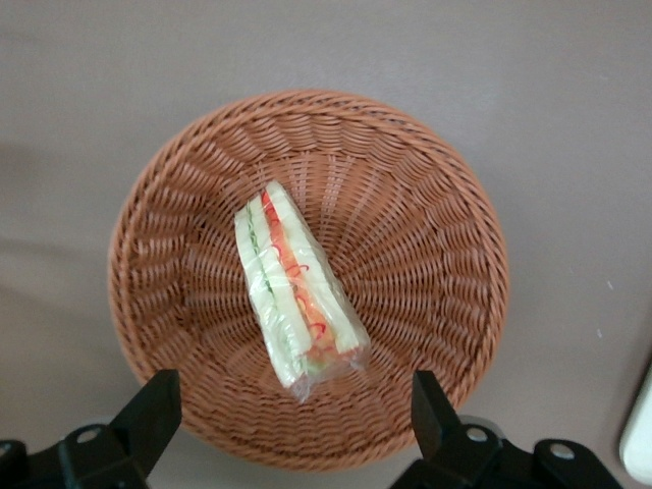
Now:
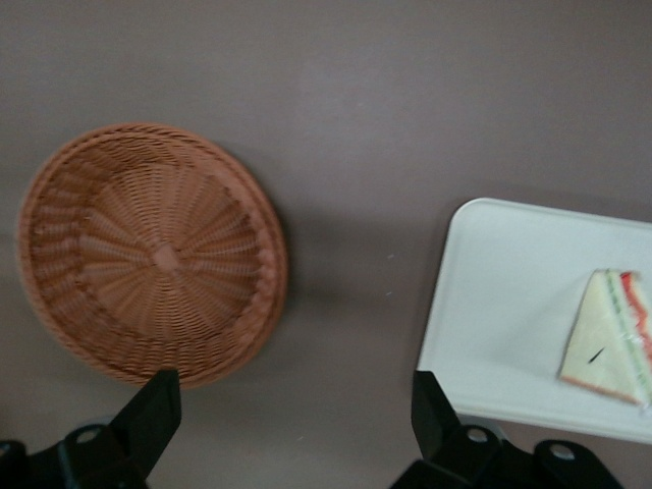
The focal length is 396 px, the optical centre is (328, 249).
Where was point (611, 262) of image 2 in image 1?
out of view
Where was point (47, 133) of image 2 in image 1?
[144, 107]
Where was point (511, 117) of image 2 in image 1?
out of view
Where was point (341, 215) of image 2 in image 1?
[553, 229]
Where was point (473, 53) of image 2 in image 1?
out of view
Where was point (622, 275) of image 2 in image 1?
out of view
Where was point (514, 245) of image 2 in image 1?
out of view
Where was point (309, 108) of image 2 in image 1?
[529, 81]
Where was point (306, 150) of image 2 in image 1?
[517, 139]
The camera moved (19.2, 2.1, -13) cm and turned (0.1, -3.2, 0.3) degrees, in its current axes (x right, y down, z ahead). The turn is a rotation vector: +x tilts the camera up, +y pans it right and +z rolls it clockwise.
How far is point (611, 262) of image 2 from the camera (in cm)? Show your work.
In image 1: out of view, so can't triangulate
Depth: about 44.6 cm
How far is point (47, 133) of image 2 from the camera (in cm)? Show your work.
In image 1: (144, 107)
Lens distortion: small
Without the rotation = (144, 107) rotated by (-0.1, 3.2, -0.3) degrees = (170, 112)
Parallax in x = 170 - 47 = 123 px
Pixels from centre = 170 - 328 = -158 px
Depth = (focal length * move right - pixels from centre * move ahead) / parallax = (396 * 19.2 - (-158) * (-13)) / 123 = (7603.2 - 2054) / 123 = 5549.2 / 123 = 45.1 cm
